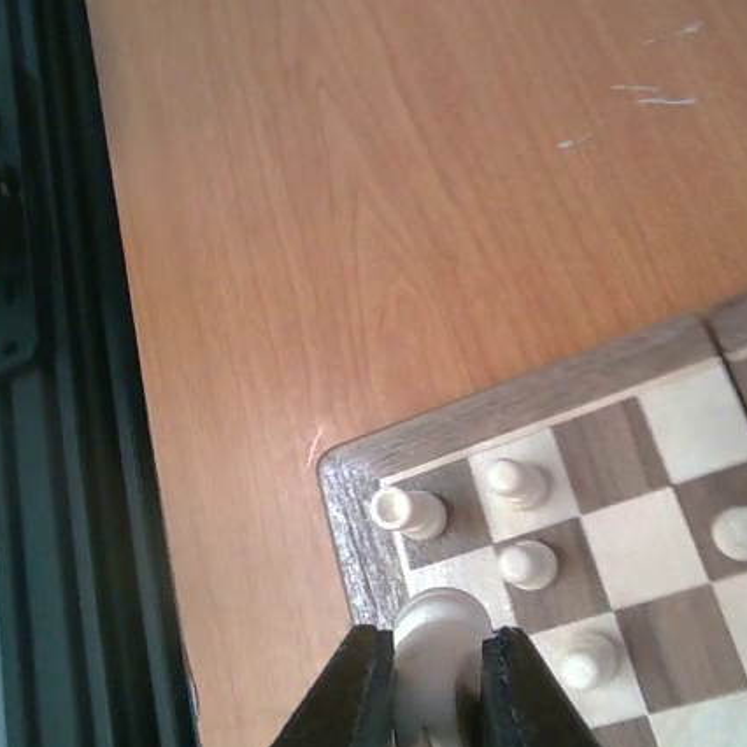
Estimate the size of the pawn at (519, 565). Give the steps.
Actual size ≈ 1.9 cm
Opposite edges: (498, 565), (556, 565)
Size in the image = 556 − 498 = 58 px
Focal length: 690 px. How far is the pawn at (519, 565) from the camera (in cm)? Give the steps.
Depth = focal length × actual size ÷ size in the image = 690 × 1.9 ÷ 58 = 22.6 cm
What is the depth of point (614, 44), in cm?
27.9
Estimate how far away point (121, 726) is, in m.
0.289
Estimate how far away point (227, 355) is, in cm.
30.7
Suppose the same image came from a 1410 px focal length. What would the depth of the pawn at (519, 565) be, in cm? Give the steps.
Depth = focal length × actual size ÷ size in the image = 1410 × 1.9 ÷ 58 = 46.2 cm
